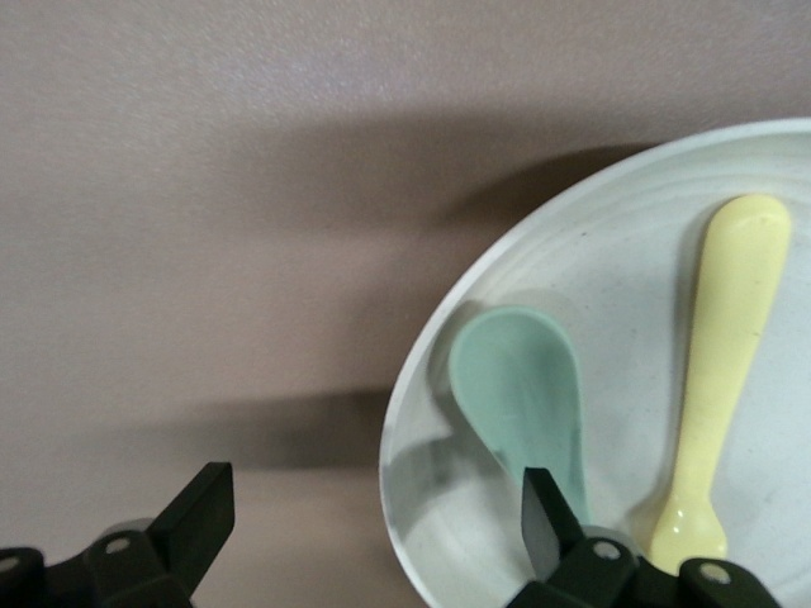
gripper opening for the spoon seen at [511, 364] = 4 centimeters
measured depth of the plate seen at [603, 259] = 14 centimeters
